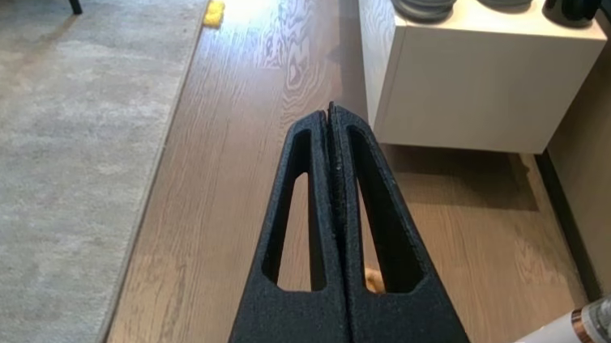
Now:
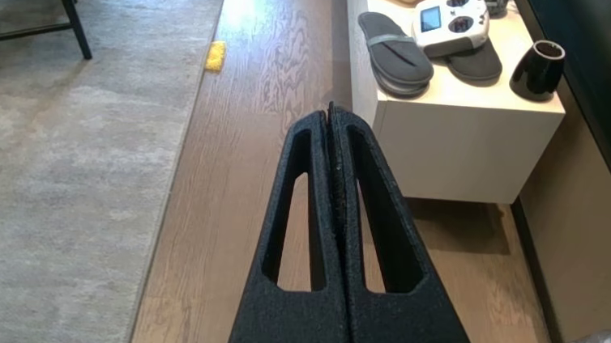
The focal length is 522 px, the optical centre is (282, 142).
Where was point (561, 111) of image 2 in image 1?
[602, 37]
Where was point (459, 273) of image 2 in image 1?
[483, 231]
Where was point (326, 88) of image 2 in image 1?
[334, 44]
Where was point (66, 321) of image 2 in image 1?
[47, 279]
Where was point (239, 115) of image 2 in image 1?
[240, 69]
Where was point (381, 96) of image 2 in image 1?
[399, 22]
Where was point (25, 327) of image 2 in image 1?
[0, 285]
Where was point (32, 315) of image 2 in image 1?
[8, 273]
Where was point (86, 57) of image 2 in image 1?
[76, 12]
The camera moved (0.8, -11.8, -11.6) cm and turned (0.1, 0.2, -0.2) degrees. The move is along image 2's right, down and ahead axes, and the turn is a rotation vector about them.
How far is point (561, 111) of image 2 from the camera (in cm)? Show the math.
Same point in image 1: (602, 37)
Lens distortion: small
With the camera's turn undone = (602, 37) rotated by (-0.1, -0.2, 0.2) degrees = (600, 39)
Parallax in y = 39 - 111 = -72 px
Pixels from centre = 39 - 142 = -103 px
Depth = (focal length × move down - pixels from centre × move ahead) / parallax = (522 × (-11.8) - (-103) × (-11.6)) / (-72) = (-6159.6 - 1194.8) / (-72) = -7354.4 / (-72) = 102.1 cm
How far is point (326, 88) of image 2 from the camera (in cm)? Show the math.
Same point in image 1: (334, 44)
Lens distortion: small
With the camera's turn undone = (334, 44) rotated by (-0.1, -0.2, 0.2) degrees = (332, 45)
Parallax in y = 45 - 88 = -43 px
Pixels from centre = 45 - 142 = -97 px
Depth = (focal length × move down - pixels from centre × move ahead) / parallax = (522 × (-11.8) - (-97) × (-11.6)) / (-43) = (-6159.6 - 1125.2) / (-43) = -7284.8 / (-43) = 169.4 cm
